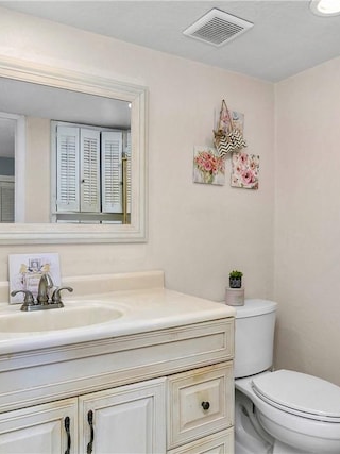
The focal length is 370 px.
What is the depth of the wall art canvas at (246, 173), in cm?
227.7
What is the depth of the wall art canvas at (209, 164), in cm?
213.5
